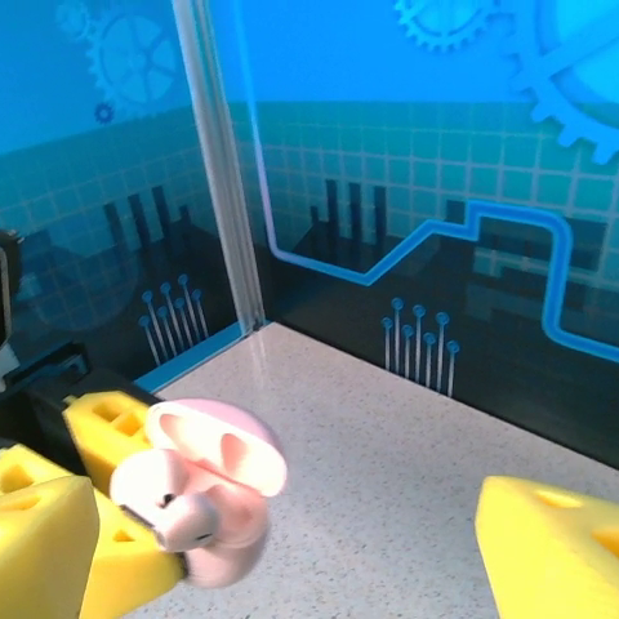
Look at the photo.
how wide would u say the lid is
Use cm. No need to be exact. Format: JSON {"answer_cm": 2}
Give an estimate of the overall length of the lid. Use cm. No need to be exact. Format: JSON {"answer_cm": 5}
Camera distance of the lid, in cm? No need to be exact. Format: JSON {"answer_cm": 15}
